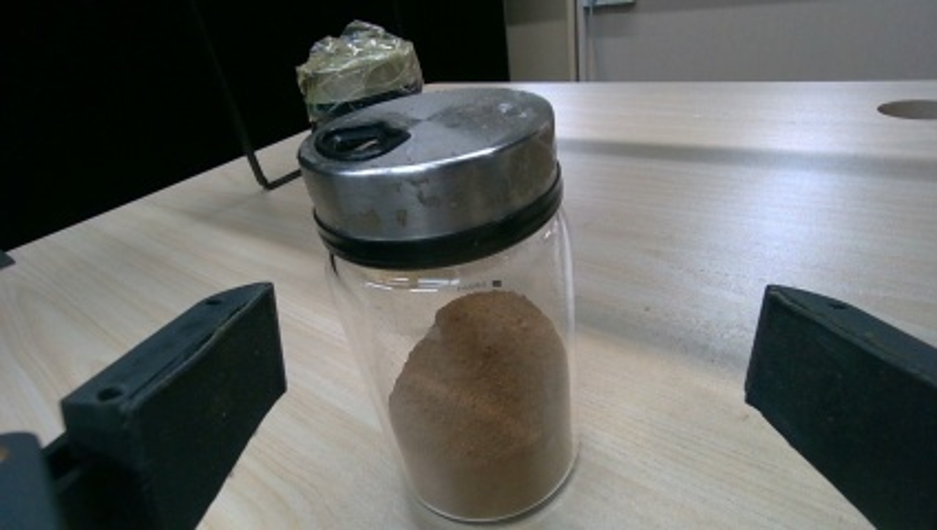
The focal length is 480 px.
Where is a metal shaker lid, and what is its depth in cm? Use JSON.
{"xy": [432, 171], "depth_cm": 8.2}
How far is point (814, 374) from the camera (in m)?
0.07
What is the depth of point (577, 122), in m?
0.44
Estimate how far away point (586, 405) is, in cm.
16.8
